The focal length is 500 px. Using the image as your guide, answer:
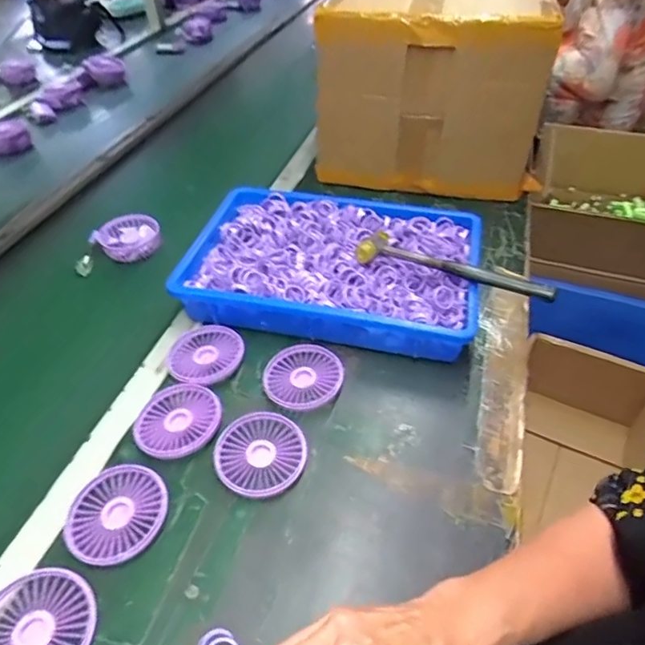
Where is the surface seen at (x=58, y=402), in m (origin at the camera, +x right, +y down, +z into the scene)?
(-0.434, 0.131, 0.830)

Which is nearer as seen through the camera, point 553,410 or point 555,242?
point 555,242

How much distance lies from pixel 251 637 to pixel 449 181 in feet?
2.32

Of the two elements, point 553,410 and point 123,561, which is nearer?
point 123,561

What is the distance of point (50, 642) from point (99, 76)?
1.27 m

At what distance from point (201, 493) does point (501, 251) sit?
528 mm

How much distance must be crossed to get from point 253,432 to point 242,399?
0.05 metres

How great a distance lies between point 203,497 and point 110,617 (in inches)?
4.59

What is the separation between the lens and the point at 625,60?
1175 millimetres

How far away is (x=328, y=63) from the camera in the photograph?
0.73 meters

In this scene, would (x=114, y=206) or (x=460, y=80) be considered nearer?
(x=460, y=80)

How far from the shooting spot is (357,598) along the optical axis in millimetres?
413

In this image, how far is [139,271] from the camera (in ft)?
2.94

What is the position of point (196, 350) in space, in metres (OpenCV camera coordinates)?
(-0.148, 0.033, 0.590)

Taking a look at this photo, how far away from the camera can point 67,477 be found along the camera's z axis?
49.5 centimetres

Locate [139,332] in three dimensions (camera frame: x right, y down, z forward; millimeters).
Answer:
(-320, 18, 877)

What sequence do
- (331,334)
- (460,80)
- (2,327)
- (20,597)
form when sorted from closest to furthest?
(20,597) → (331,334) → (460,80) → (2,327)

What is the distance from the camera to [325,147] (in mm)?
828

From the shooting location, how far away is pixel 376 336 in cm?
57.8

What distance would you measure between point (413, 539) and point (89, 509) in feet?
0.96

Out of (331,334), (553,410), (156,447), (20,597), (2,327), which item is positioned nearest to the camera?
(20,597)

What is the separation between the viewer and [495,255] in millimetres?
727

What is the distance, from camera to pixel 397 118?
29.96 inches
